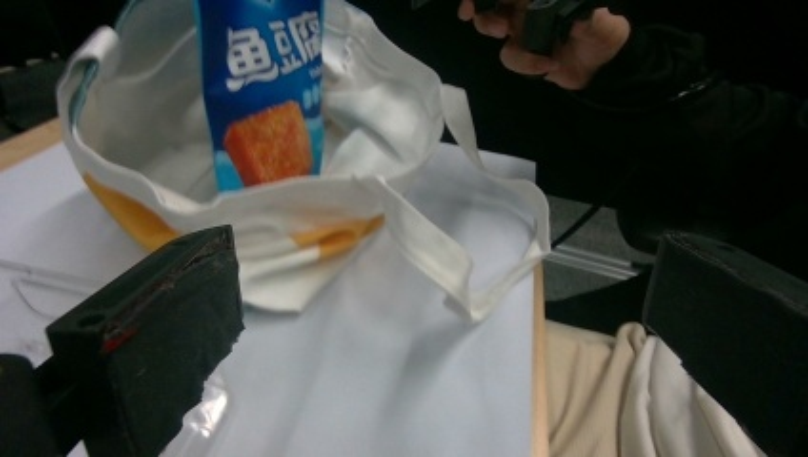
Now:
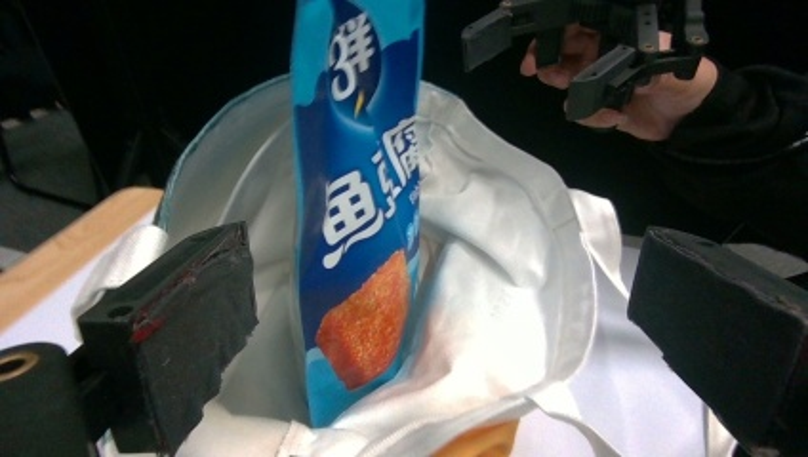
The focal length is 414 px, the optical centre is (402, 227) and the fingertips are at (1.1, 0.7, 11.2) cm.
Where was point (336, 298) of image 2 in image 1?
[238, 114]
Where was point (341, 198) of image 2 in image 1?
[243, 45]
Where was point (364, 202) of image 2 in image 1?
[262, 54]
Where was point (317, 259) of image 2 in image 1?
[220, 80]
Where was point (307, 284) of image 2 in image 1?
[211, 94]
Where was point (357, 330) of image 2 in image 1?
[258, 151]
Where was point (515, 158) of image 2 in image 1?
[409, 66]
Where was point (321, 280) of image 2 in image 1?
[224, 97]
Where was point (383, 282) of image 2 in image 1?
[280, 120]
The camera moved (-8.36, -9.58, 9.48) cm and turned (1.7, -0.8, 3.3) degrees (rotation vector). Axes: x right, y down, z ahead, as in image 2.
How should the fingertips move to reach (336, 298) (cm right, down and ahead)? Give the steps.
Match in image 1: (238, 114)
Lens distortion: small
Without the rotation = (238, 114) rotated by (-1.7, 0.8, -3.3) degrees = (240, 137)
Disparity in y = 137 − 298 = -161 px
Pixels from centre = 137 − 227 = -90 px
Depth = (focal length × move down − pixels from centre × move ahead) ÷ disparity = (414 × (-9.58) − (-90) × 9.48) ÷ (-161) = (-3966.12 − (-853.2)) ÷ (-161) = -3112.92 ÷ (-161) = 19.3 cm
Right of the camera = (x − centre x) × depth ÷ focal length = (336 − 402) × 19.3 ÷ 414 = -3.1 cm
Down from the camera = (y − centre y) × depth ÷ focal length = (298 − 227) × 19.3 ÷ 414 = 3.3 cm
From the fingertips = (right, down, depth) − fingertips = (-3.1, 3.3, 19.3) − (1.1, 0.7, 11.2) = (-4.2, 2.6, 8.1) cm
Between the fingers? no
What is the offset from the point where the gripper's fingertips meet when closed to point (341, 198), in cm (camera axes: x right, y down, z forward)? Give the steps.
Match in image 1: (243, 45)
Lens distortion: small
Without the rotation = (243, 45) rotated by (-1.7, 0.8, -3.3) degrees = (242, 69)
Disparity in y = 69 − 198 = -129 px
Pixels from centre = 69 − 227 = -158 px
Depth = (focal length × move down − pixels from centre × move ahead) ÷ disparity = (414 × (-9.58) − (-158) × 9.48) ÷ (-129) = (-3966.12 − (-1497.84)) ÷ (-129) = -2468.28 ÷ (-129) = 19.1 cm
Right of the camera = (x − centre x) × depth ÷ focal length = (341 − 402) × 19.1 ÷ 414 = -2.8 cm
Down from the camera = (y − centre y) × depth ÷ focal length = (198 − 227) × 19.1 ÷ 414 = -1.3 cm
From the fingertips = (right, down, depth) − fingertips = (-2.8, -1.3, 19.1) − (1.1, 0.7, 11.2) = (-3.9, -2.0, 7.9) cm
Between the fingers? no
